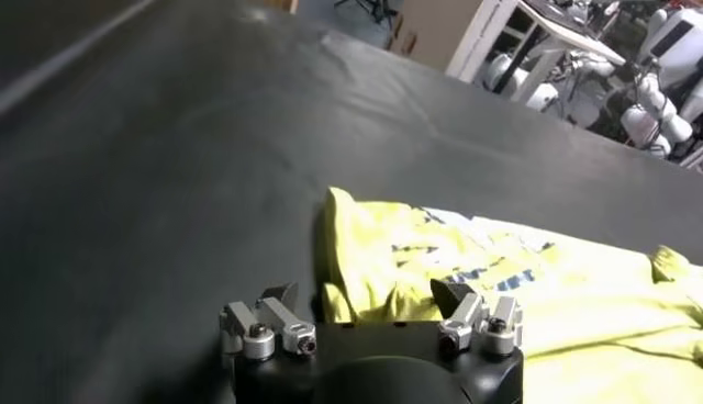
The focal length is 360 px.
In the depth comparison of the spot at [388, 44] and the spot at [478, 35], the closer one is the spot at [478, 35].
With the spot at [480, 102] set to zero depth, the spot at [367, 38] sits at 89.5 inches.
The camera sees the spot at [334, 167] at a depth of 13.4 inches.
